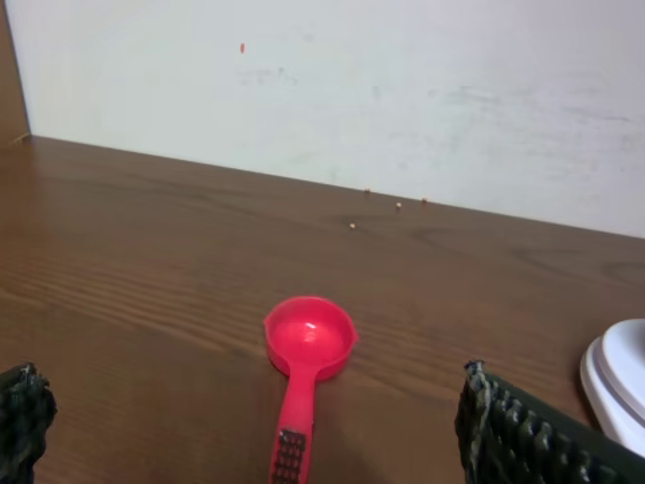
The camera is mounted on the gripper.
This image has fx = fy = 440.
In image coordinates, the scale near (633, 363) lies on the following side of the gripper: right.
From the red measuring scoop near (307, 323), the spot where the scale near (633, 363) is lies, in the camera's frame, 0.22 meters right, 0.02 meters down and 0.03 meters back.
